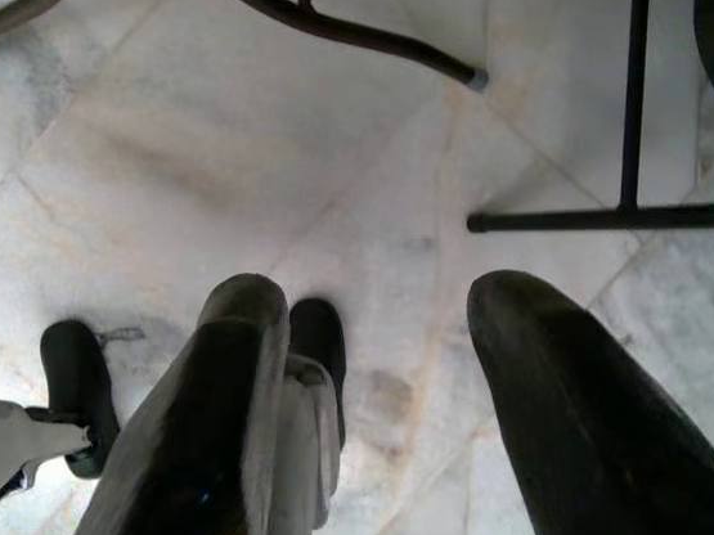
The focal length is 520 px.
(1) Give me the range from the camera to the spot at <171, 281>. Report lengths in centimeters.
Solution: 63.5
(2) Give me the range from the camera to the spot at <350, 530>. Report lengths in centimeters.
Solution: 65.3
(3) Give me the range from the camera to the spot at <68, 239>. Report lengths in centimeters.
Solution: 63.4
